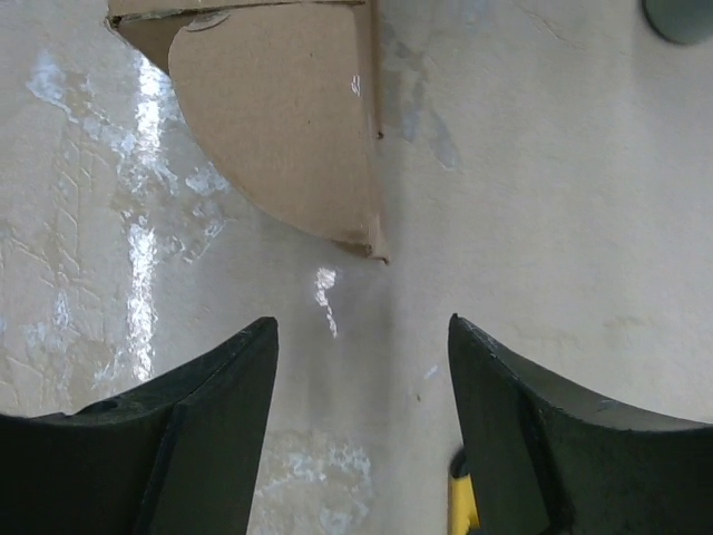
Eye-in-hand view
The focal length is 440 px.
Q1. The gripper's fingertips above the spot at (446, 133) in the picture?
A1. no

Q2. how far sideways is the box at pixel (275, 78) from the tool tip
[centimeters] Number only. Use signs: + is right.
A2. -1.8

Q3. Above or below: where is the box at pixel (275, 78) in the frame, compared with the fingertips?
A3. above

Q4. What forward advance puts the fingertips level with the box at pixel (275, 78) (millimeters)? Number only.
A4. 13

